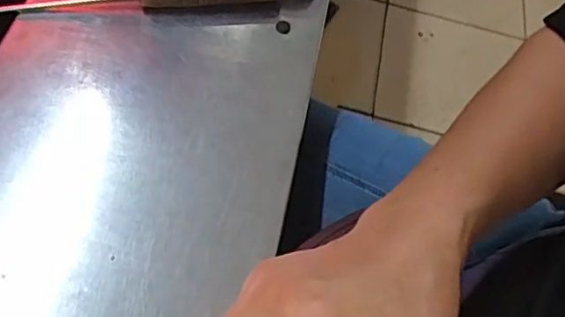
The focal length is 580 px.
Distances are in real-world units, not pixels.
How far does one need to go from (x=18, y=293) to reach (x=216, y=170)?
0.122 meters

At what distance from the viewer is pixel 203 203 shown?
32.5 cm

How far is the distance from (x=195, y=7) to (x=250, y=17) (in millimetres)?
41

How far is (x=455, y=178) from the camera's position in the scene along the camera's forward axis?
27.9 centimetres

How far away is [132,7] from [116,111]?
87mm

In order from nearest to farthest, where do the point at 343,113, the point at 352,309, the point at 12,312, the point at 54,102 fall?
the point at 352,309 < the point at 12,312 < the point at 54,102 < the point at 343,113

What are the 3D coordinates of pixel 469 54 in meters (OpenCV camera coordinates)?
(0.525, -0.293, 1.660)

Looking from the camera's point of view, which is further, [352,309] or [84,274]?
[84,274]

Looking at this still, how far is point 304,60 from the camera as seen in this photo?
0.393 meters

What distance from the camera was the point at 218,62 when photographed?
37.8 cm

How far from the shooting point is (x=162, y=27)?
38.3 centimetres

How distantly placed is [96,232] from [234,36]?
0.164 metres

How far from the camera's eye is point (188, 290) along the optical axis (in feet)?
0.977

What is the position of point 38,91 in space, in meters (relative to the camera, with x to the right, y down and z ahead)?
(-0.147, -0.040, 0.341)

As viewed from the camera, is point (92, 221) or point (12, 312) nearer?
point (12, 312)

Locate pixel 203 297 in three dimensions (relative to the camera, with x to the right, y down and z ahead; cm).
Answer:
(-4.1, 7.1, 29.8)

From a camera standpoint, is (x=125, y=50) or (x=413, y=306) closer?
(x=413, y=306)

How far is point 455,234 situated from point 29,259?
0.671 ft

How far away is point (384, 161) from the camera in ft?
1.503

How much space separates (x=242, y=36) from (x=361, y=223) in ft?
0.570

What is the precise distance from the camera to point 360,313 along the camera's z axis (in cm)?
22.0

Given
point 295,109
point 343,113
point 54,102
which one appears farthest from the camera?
point 343,113

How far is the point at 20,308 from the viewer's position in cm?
27.7
